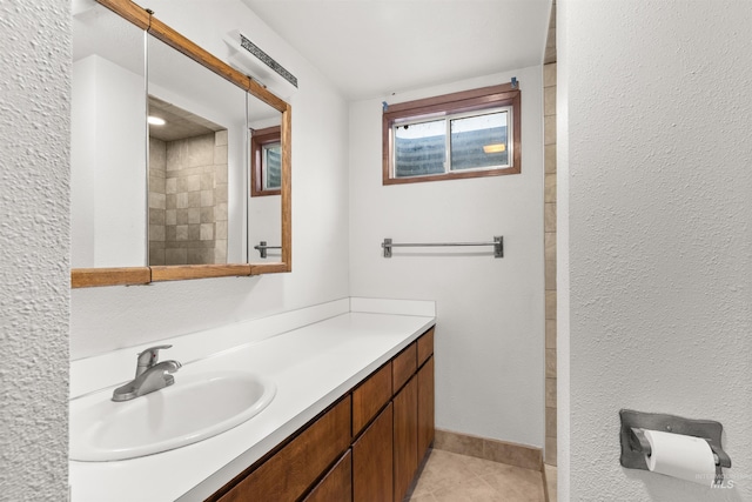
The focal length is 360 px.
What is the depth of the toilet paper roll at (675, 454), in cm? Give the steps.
Opposite edges: (646, 458), (716, 473)
Physical size ≈ 13.9 cm
Size in the image = √((716 − 646)² + (473 − 458)²) = 72 px
Distance from the camera = focal length × physical size ÷ size in the image = 360 × 13.9 ÷ 72 = 69.5 cm
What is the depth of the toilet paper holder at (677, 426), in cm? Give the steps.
Opposite edges: (619, 460), (731, 460)
Physical size ≈ 23.7 cm
Size in the image = 731 − 619 = 112 px
Distance from the camera = focal length × physical size ÷ size in the image = 360 × 23.7 ÷ 112 = 76.2 cm
